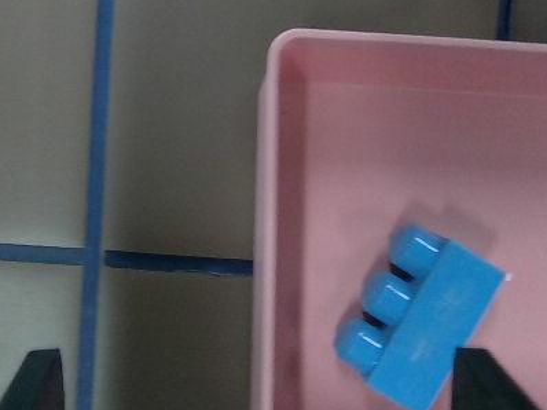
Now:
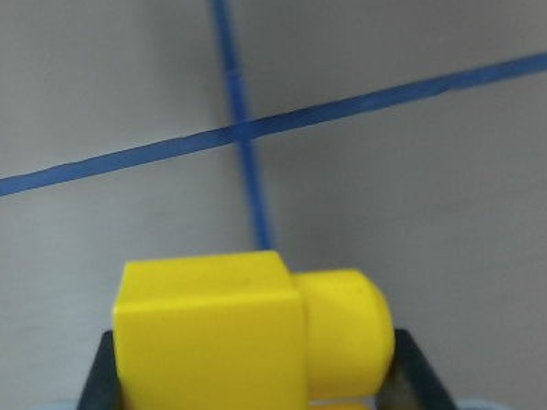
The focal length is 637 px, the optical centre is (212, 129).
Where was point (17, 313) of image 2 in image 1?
out of view
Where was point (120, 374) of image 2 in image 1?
on the gripper
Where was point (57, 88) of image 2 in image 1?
out of view
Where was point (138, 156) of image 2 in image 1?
out of view
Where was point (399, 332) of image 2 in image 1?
on the gripper
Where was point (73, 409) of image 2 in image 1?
on the gripper
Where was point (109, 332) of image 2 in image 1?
on the gripper
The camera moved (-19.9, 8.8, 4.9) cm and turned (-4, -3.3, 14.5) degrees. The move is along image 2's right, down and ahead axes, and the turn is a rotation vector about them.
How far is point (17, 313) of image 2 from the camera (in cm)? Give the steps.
Same point in image 1: out of view, so can't triangulate
Estimated depth ≈ 37.4 cm
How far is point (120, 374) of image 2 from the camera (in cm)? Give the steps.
Same point in image 1: it moves with the camera, so can't triangulate
Estimated depth ≈ 13.0 cm
